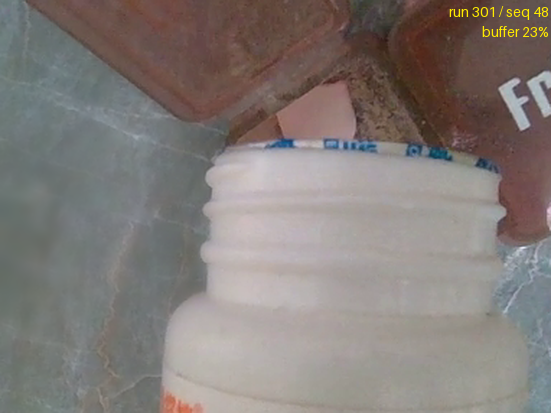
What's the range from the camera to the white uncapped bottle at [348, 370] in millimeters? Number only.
53
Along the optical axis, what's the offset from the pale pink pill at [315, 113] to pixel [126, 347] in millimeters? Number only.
50
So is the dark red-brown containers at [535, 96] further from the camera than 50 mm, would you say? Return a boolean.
True
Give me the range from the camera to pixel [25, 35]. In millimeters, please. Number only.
103
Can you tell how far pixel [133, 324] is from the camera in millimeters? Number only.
127
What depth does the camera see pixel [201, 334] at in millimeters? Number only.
61
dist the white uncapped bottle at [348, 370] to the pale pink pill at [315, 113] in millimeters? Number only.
40
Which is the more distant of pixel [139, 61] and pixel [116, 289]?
pixel [116, 289]
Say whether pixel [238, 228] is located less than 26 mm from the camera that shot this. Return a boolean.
False
